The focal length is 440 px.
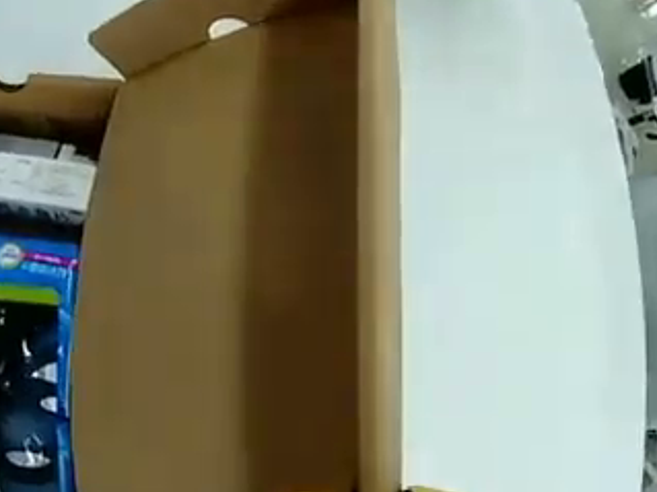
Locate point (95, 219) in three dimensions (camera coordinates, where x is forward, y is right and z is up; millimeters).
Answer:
(194, -115, 16)

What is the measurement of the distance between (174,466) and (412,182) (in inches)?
12.83

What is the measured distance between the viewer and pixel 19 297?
0.193 meters

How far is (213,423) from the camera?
0.141 meters

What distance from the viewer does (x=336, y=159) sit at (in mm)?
149

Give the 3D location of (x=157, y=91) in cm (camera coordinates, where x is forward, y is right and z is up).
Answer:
(19.9, -8.7, 7.9)

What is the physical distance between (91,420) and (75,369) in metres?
0.027

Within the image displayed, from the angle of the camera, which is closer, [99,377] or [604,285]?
[99,377]

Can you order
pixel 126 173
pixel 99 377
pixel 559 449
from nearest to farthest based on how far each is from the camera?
pixel 99 377 < pixel 126 173 < pixel 559 449

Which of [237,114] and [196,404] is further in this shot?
[237,114]

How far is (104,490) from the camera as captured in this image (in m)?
0.156

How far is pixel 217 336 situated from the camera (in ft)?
0.489

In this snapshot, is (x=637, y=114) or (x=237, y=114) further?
(x=637, y=114)

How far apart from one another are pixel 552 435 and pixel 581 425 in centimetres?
6.4

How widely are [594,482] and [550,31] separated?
0.725m

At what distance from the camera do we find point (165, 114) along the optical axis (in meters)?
0.191

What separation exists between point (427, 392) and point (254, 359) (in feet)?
0.831

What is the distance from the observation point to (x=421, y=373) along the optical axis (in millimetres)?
355

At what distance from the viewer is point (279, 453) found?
0.130m

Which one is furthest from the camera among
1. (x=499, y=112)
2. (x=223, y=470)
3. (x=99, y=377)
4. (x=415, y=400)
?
(x=499, y=112)

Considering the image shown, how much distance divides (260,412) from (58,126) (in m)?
0.227

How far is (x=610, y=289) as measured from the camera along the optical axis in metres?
0.517

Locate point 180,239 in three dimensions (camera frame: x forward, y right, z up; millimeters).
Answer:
(167, -59, 3)
